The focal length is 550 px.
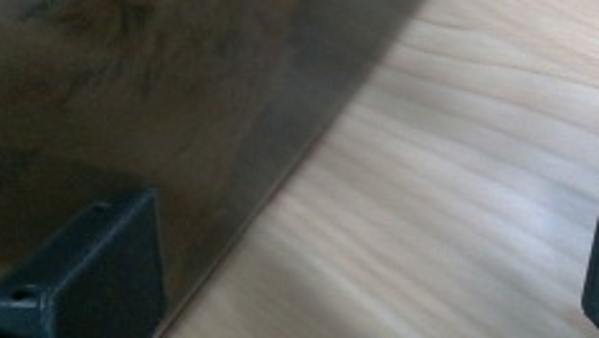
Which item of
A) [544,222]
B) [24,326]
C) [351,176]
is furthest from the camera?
[351,176]

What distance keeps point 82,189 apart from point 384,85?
0.09 m

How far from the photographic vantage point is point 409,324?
0.12 metres

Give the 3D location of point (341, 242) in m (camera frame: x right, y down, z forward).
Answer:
(0.010, 0.018, 0.135)

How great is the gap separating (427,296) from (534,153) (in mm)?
43

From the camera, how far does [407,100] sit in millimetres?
149

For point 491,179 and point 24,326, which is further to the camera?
point 491,179

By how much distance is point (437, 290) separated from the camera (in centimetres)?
12.2

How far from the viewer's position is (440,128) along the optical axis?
0.466 ft

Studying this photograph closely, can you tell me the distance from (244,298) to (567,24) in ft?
0.36

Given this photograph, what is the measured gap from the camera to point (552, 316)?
112 mm

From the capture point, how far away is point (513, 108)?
13.8cm

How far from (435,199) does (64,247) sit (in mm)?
86

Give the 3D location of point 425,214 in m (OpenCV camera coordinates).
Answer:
(0.030, 0.011, 0.132)

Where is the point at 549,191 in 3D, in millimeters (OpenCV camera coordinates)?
(58, 5, 125)

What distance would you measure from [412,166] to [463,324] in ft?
0.14

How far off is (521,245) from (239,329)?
0.224 feet

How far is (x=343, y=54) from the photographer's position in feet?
0.53

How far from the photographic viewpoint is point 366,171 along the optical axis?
0.14 m

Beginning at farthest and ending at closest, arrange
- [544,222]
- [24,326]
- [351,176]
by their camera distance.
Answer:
[351,176], [544,222], [24,326]

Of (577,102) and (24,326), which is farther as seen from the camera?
(577,102)

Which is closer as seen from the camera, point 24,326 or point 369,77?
point 24,326

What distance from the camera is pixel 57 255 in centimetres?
7.3
